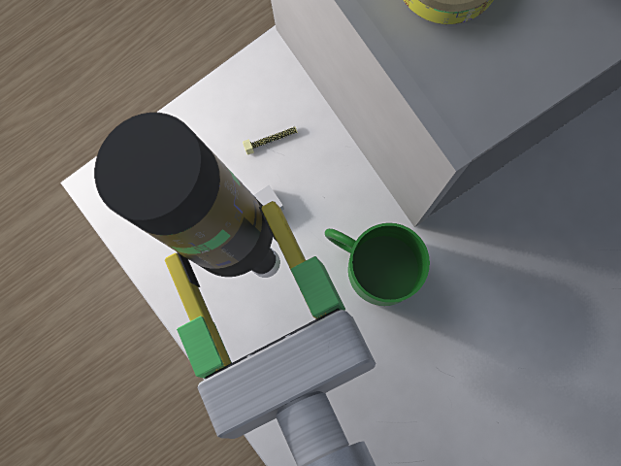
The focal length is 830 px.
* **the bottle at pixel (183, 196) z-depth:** 54.2 cm
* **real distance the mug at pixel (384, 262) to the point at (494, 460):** 25.7 cm
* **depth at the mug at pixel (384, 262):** 97.4 cm
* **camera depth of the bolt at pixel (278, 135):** 98.9 cm
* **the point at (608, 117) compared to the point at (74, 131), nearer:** the point at (608, 117)
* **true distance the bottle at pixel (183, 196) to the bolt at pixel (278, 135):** 45.9 cm
